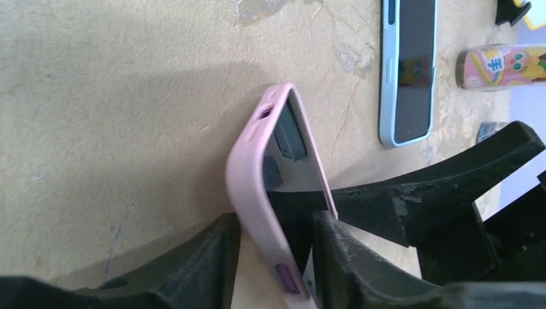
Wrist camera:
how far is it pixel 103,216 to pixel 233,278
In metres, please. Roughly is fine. 0.05 m
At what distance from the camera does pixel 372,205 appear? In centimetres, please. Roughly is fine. 17 cm
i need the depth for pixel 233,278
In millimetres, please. 125 mm
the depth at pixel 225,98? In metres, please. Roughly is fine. 0.15 m
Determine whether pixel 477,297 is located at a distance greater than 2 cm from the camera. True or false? True
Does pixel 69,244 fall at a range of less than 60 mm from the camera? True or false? False
